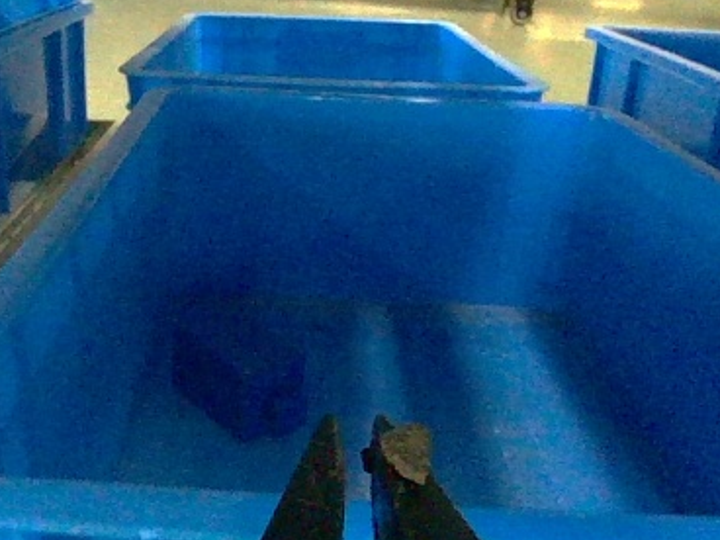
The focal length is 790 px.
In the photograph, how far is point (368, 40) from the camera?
96.8 centimetres

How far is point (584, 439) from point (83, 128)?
0.713 m

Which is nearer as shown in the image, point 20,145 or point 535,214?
point 535,214

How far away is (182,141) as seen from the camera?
535mm

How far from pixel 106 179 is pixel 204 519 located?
0.237 m

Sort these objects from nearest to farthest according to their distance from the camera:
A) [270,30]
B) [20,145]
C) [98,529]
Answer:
1. [98,529]
2. [20,145]
3. [270,30]

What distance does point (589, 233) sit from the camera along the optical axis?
1.833 ft

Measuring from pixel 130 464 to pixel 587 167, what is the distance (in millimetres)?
360

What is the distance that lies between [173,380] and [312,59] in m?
0.603

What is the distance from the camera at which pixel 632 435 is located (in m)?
0.484

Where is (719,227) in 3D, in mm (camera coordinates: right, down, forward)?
(176, -21, 405)

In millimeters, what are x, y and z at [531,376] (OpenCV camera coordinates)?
(113, 71, 535)

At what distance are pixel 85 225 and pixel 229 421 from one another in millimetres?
170

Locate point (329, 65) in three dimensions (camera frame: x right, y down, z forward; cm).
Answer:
(-3.8, -25.4, 97.7)

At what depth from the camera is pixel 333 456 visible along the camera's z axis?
0.297 ft

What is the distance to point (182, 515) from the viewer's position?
153 millimetres

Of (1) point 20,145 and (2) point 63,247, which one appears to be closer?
(2) point 63,247

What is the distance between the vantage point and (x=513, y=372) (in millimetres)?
537

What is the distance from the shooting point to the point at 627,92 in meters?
0.883

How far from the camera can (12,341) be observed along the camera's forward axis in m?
0.228

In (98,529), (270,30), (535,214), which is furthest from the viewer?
(270,30)

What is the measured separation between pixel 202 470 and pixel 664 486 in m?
0.248

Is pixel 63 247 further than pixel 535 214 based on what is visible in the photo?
No
